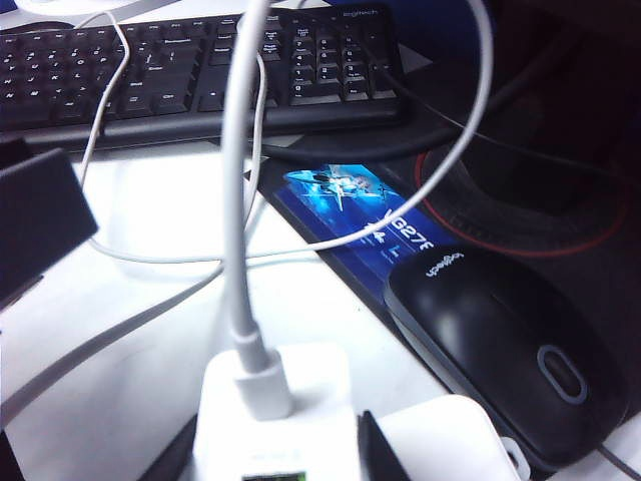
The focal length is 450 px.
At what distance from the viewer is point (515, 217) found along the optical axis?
225 mm

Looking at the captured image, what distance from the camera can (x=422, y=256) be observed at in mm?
191

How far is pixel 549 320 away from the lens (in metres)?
0.166

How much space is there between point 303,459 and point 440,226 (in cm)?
16.3

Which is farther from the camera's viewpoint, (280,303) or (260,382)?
(280,303)

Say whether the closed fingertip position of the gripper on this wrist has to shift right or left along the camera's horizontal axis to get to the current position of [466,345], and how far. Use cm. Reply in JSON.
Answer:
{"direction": "right", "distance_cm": 5.9}

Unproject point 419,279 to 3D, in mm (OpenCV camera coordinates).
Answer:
(37, 16, 181)

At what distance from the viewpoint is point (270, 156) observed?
0.897ft

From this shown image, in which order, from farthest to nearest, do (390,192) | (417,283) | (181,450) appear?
(390,192) > (417,283) > (181,450)

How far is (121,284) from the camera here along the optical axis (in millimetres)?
236

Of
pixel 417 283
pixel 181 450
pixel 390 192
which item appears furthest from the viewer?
pixel 390 192

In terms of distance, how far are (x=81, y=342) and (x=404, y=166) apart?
18.8cm

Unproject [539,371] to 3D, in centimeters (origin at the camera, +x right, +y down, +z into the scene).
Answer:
(7.1, 4.4, 15.3)

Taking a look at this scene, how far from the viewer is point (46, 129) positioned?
28.0 cm

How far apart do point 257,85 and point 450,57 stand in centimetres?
13.4

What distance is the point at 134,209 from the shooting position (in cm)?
26.5

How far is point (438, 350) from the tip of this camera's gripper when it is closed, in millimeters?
87

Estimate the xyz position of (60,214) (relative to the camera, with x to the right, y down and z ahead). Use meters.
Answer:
(-0.074, -0.007, 0.128)

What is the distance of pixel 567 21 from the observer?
172mm

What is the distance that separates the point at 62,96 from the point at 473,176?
257 mm

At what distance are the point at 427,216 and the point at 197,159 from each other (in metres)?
0.149

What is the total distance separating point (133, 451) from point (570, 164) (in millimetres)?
221

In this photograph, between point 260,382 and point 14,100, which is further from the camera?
point 14,100

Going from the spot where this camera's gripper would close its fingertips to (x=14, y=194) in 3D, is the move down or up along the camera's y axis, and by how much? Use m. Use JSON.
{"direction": "up", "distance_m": 0.048}

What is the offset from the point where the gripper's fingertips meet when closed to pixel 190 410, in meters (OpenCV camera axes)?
(-0.049, 0.035, 0.098)

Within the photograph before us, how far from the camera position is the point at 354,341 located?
20.7 centimetres
